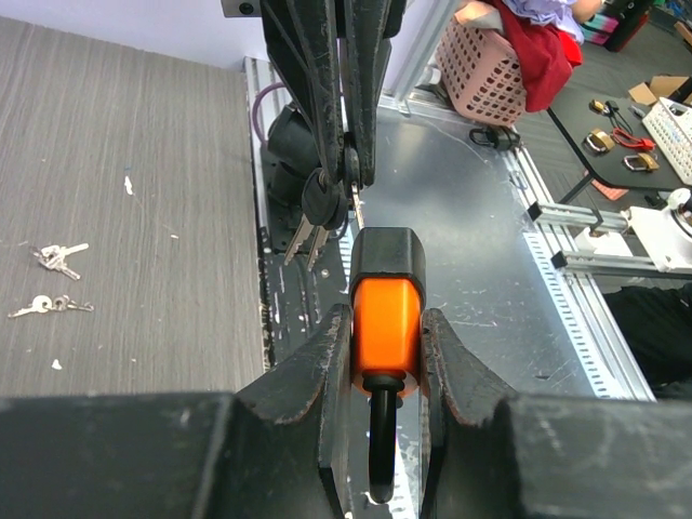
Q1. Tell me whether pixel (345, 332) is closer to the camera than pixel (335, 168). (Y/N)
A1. Y

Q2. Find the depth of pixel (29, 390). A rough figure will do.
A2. Roughly 44 cm

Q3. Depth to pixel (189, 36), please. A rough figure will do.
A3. Roughly 77 cm

